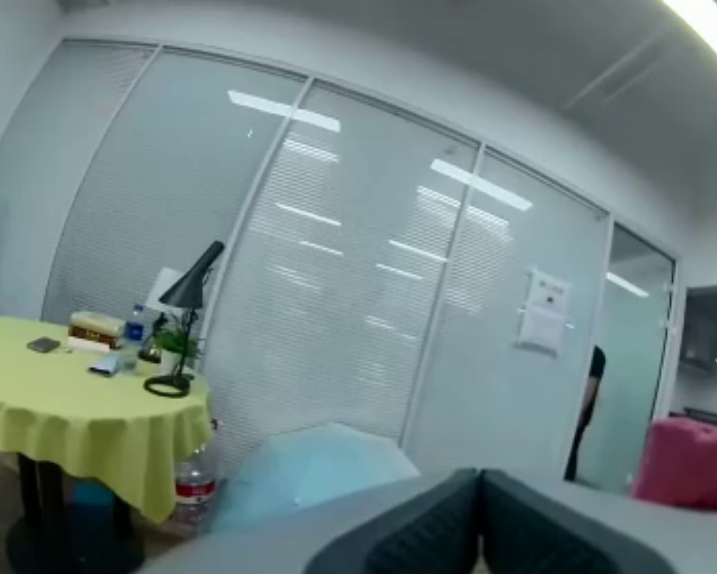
(1) How far from the camera would you say pixel (571, 537) is? (in meters)
Solution: 0.05 m
(2) Pixel (492, 79) and pixel (517, 405): distance? (in meters)
Solution: 2.36 m
(3) I'm wondering how far pixel (618, 480) is from pixel (604, 98). (in meters)
Solution: 3.52 m
